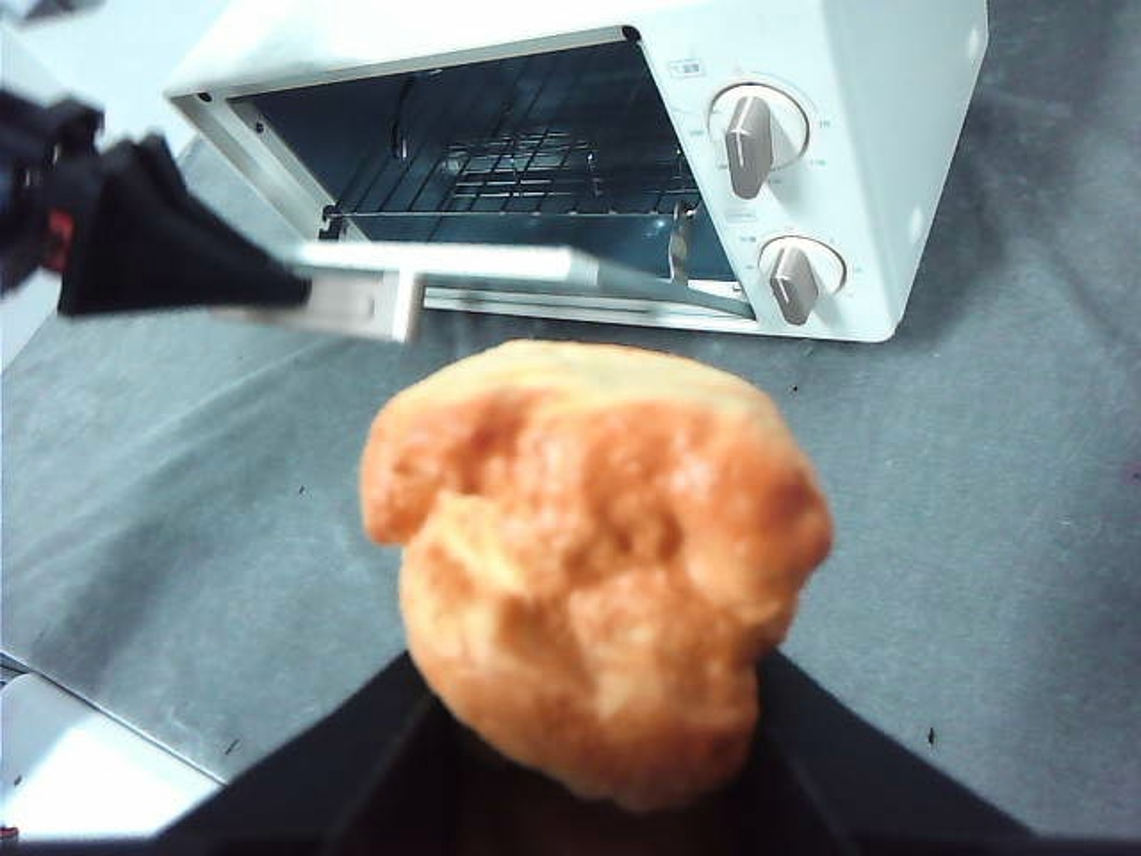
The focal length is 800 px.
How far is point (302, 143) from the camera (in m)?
0.47
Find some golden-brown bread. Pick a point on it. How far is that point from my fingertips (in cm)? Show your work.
Where the fingertips would meet: pixel (591, 618), depth ~ 12.3 cm
Golden-brown bread: pixel (603, 509), depth ~ 7.5 cm
Forward = object depth - fingertip depth = 7.5 - 12.3 = -4.8 cm
Right of the fingertips ~ 0.1 cm
Down from the fingertips ~ -2.2 cm
Total distance = sqrt(forward**2 + right**2 + down**2) = sqrt((-4.8)**2 + 0.1**2 + (-2.2)**2) = 5.3 cm
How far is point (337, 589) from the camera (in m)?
0.47
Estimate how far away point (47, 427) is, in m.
0.71
